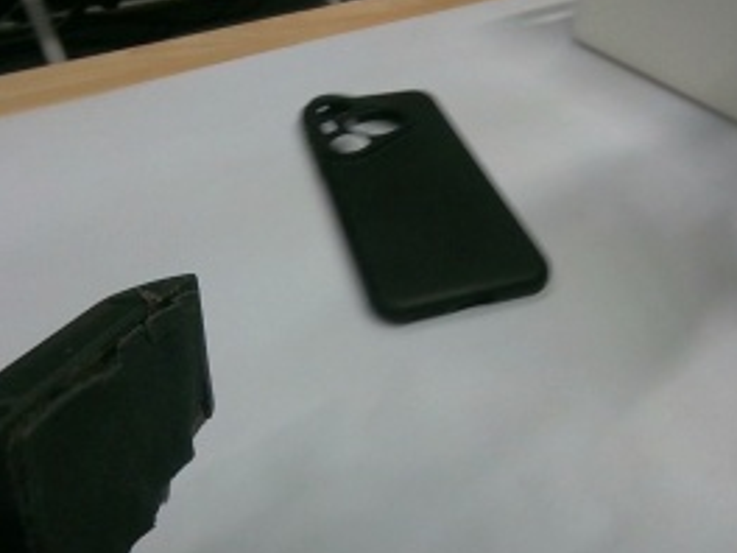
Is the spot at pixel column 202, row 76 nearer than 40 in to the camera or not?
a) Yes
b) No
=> a
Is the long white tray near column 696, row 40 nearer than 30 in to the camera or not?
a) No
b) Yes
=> b
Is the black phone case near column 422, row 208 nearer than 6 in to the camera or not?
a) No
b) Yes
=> a
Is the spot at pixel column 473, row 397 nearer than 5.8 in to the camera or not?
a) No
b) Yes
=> a
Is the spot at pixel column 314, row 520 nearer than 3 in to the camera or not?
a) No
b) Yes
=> a
